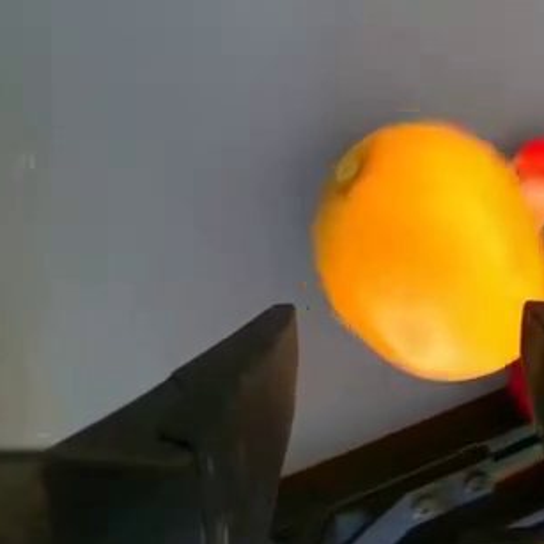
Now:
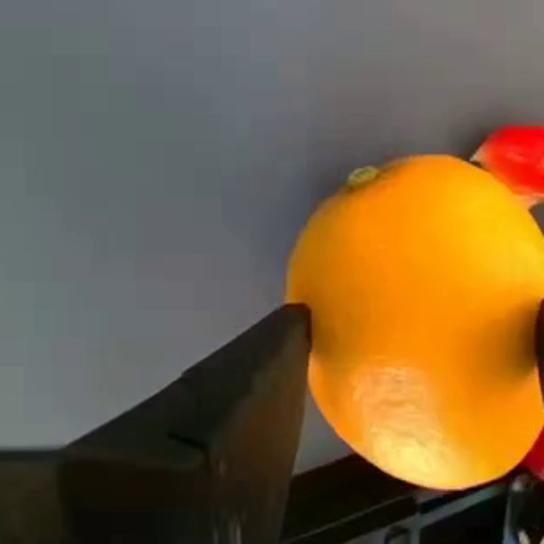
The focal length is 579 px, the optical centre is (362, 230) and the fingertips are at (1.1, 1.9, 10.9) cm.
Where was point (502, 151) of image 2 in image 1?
[528, 159]
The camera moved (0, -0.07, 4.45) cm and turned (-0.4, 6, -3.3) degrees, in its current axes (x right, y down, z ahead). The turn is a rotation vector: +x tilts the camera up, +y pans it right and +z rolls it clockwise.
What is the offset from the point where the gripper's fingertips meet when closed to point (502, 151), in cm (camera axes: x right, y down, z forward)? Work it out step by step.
Match in image 1: (528, 159)
Lens distortion: small
Without the rotation = (528, 159) rotated by (0.4, -6, 3.3) degrees = (468, 164)
Shift in x = 468 - 502 = -34 px
Pixels from centre = 468 - 362 = 106 px
Depth = (focal length * move right - pixels from centre * move ahead) / shift = (579 * 0 - 106 * 4.45) / (-34) = (0 - 471.7) / (-34) = -471.7 / (-34) = 13.9 cm
Right of the camera = (x - centre x) * depth / focal length = (502 - 362) * 13.9 / 579 = 3.4 cm
Down from the camera = (y - centre y) * depth / focal length = (151 - 230) * 13.9 / 579 = -1.9 cm
From the fingertips = (right, down, depth) - fingertips = (3.4, -1.9, 13.9) - (1.1, 1.9, 10.9) = (2.3, -3.8, 3.0) cm
If I closed now, would that point be between the fingertips? no
